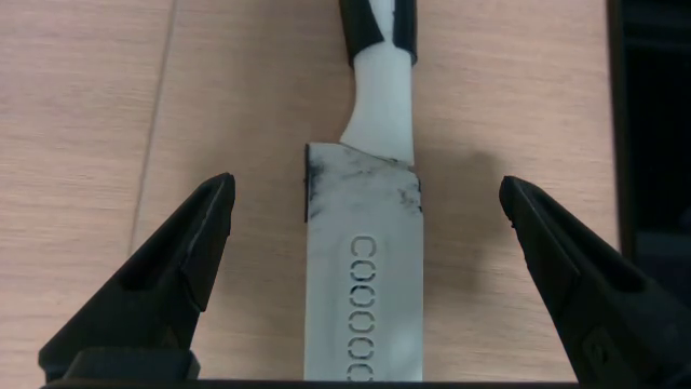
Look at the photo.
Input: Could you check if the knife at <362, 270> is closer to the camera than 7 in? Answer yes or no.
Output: yes
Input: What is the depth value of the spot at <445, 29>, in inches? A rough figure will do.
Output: 6 in
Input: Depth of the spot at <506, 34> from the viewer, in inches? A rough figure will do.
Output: 6 in
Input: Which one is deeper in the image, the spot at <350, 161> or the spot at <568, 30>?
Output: the spot at <568, 30>
